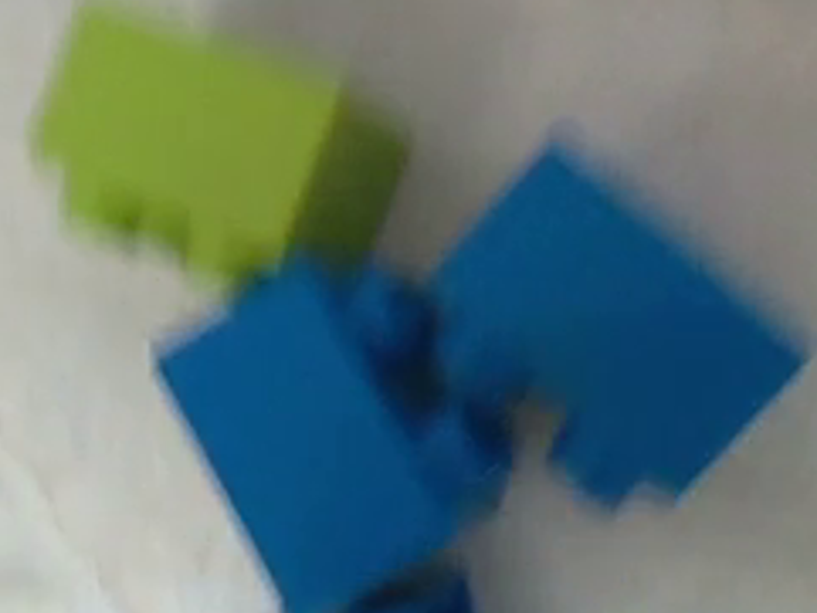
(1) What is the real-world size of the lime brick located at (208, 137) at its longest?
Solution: about 41 mm
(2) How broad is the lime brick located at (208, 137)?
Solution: about 24 mm
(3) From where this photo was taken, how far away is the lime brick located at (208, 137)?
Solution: about 136 mm
